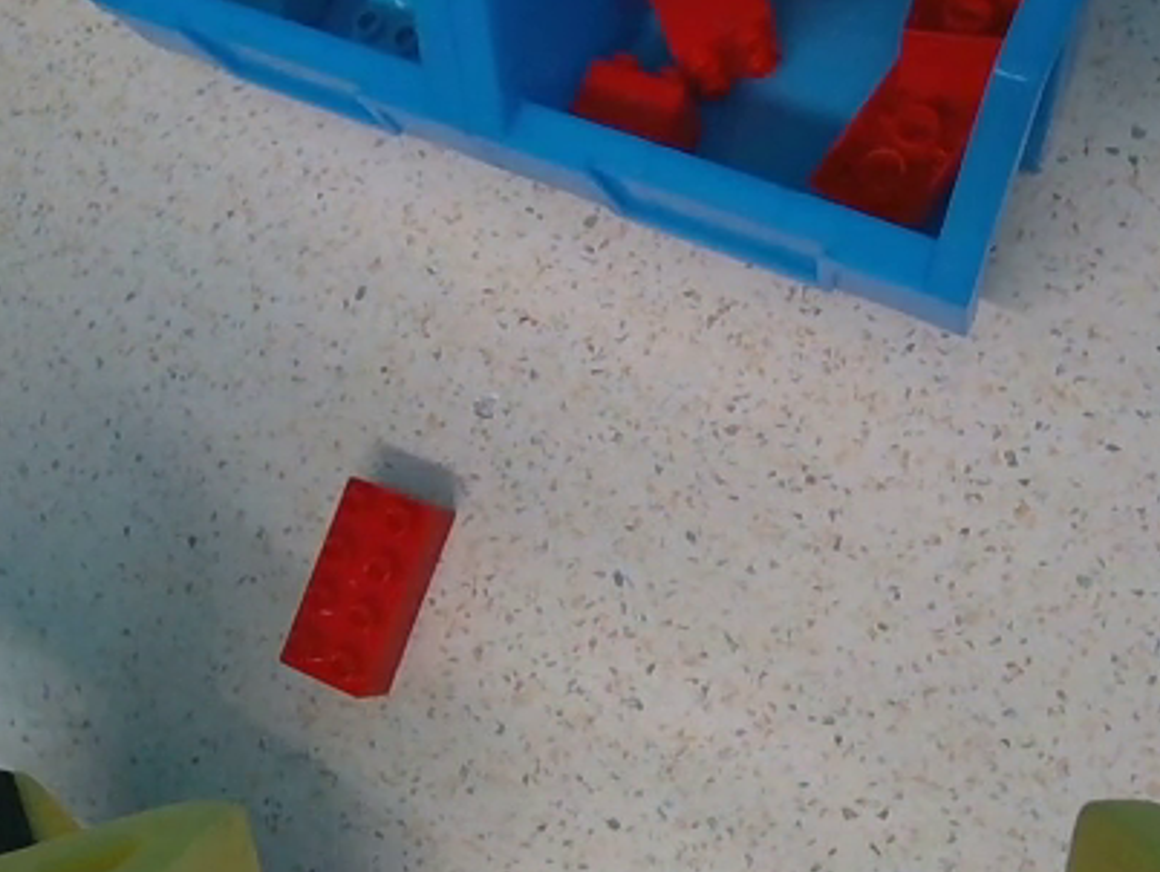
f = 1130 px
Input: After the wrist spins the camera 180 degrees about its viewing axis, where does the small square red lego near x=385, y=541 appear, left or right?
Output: right
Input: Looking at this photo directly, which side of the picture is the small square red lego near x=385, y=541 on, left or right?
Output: left
